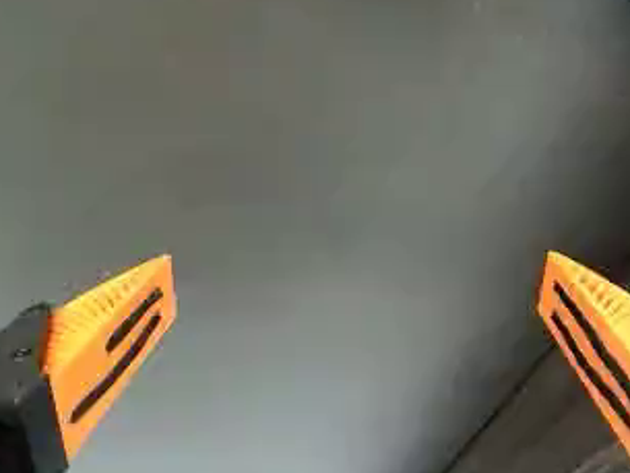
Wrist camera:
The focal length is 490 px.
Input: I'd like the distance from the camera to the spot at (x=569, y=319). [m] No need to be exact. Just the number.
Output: 0.16
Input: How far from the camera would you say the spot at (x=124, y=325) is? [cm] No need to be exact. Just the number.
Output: 16
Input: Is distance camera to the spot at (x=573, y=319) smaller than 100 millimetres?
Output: no
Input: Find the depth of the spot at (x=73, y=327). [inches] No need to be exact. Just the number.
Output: 6
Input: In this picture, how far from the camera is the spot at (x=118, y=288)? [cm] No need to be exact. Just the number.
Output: 16
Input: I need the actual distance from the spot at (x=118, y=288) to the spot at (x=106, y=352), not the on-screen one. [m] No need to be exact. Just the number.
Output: 0.02
